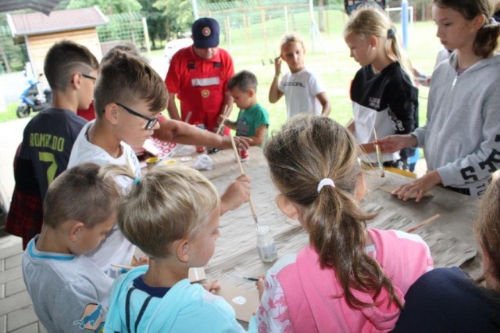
- What distance separates the black-framed glasses at <137, 114> from the camera?
- 1.55 m.
- If I'm looking through this camera, how far away is the jar of liquid at <266, 245>?
- 1.44 m.
- how far is it the paintbrush at <242, 173> to the jar of liquid at <266, 245>
- 0.23 m.
